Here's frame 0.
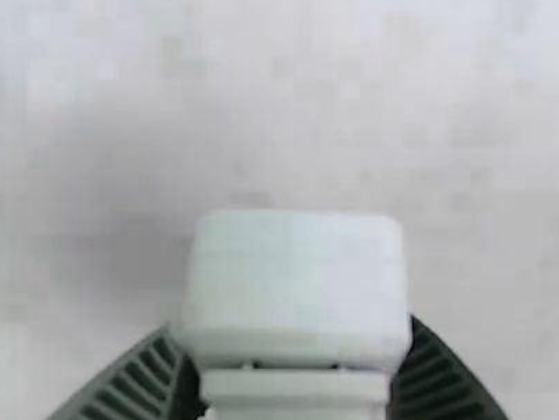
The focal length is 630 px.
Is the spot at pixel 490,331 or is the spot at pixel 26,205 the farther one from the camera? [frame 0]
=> The spot at pixel 490,331, I'd say.
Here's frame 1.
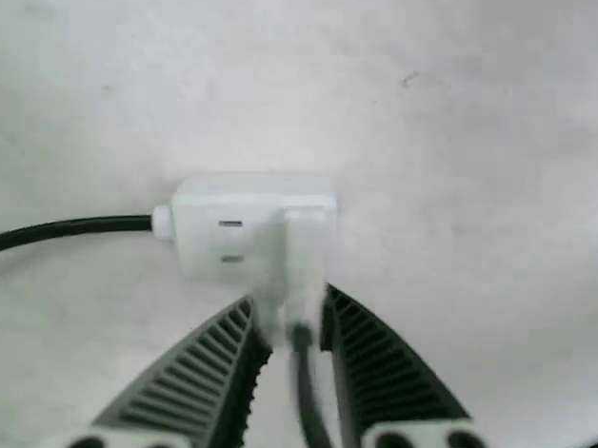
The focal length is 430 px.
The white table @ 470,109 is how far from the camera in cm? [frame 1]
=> I'd estimate 11.7 centimeters.
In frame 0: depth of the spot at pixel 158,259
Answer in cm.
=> Its depth is about 13.3 centimeters.
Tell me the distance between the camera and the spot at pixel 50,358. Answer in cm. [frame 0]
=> Depth: 15.3 centimeters.
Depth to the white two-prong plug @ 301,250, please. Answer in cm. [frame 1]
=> Maybe 11.1 centimeters.
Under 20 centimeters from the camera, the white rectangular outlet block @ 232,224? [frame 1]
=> yep
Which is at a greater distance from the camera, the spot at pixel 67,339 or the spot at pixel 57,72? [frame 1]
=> It would be the spot at pixel 67,339.
